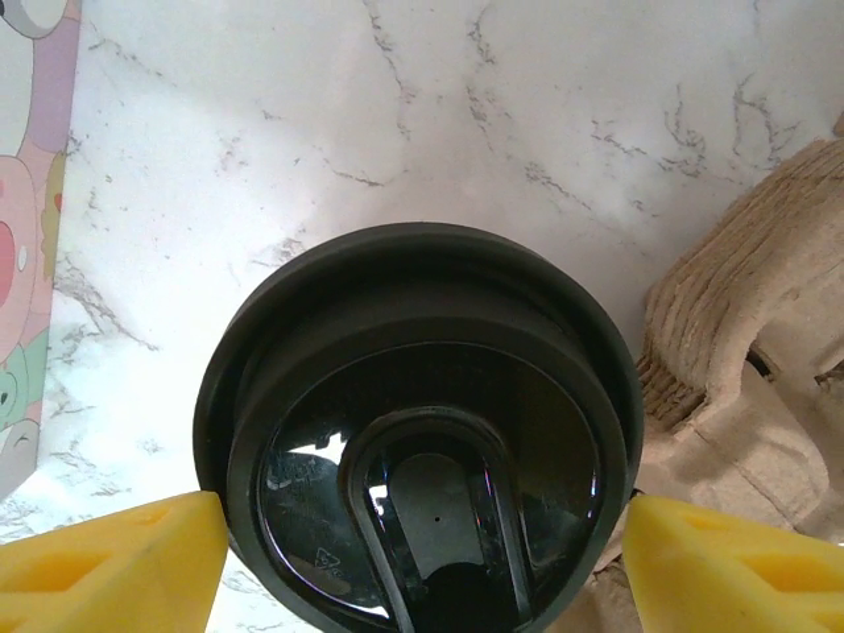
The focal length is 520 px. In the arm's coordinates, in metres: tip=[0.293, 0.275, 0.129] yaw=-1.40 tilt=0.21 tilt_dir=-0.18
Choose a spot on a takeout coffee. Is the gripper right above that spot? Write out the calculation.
Takeout coffee: at (420, 437)
Spot straight below the gripper: (424, 518)
Offset right in the picture ~ 0.000 m
Offset up in the picture ~ 0.016 m
Picture right, in the arm's axes = (cos(yaw), sin(yaw)) = (cos(-1.40), sin(-1.40)) = (0.170, -0.985)
Picture up, in the arm's axes = (-sin(yaw), cos(yaw)) = (0.985, 0.170)
Move = offset right * picture right + offset up * picture up = 0.000 * (0.170, -0.985) + 0.016 * (0.985, 0.170) = (0.016, 0.003) m
Target = tip + move = (0.293, 0.275) + (0.016, 0.003) = (0.309, 0.278) m
Length of the move = sqrt(0.016**2 + 0.003**2) = 0.016 m
Lined up (within 0.02 m)? 0.016 < 0.02, so yes
